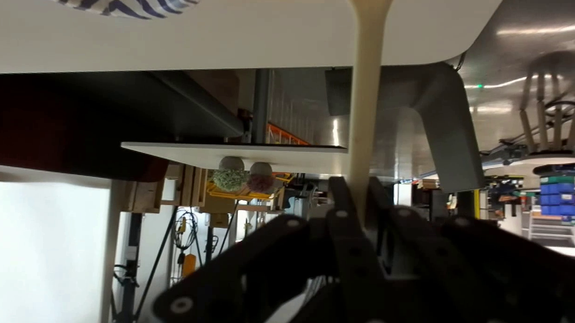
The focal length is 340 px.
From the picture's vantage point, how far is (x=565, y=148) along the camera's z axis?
268.1cm

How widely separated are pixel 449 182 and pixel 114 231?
1.967 m

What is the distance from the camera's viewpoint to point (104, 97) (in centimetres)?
150.3

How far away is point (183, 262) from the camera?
4.557 metres

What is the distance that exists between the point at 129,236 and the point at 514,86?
11.257ft

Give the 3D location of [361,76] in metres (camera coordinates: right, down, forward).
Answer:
(0.030, -0.034, 0.139)

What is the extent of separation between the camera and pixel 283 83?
2511 mm

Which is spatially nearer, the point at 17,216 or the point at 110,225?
the point at 17,216

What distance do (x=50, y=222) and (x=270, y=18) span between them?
187.6 cm

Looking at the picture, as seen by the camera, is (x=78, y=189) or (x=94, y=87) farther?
(x=78, y=189)

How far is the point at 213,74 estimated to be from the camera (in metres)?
1.850

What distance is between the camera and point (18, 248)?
1557 millimetres

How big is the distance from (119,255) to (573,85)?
12.655 feet

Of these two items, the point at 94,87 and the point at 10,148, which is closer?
the point at 10,148

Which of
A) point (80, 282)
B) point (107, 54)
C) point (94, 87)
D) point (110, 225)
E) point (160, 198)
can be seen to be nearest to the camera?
point (107, 54)

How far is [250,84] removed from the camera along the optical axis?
2404 mm

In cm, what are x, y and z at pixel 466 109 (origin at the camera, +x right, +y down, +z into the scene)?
(59.8, -17.2, 114.2)

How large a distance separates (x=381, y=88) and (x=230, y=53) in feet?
3.369

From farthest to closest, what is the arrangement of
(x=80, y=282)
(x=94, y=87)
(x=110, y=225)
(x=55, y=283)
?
(x=110, y=225) → (x=80, y=282) → (x=55, y=283) → (x=94, y=87)

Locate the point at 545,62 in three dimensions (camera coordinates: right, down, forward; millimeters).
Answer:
(1500, -576, 1992)

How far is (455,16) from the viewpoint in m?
0.268

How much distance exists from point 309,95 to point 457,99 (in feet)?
5.645

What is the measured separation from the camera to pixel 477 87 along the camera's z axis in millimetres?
2438
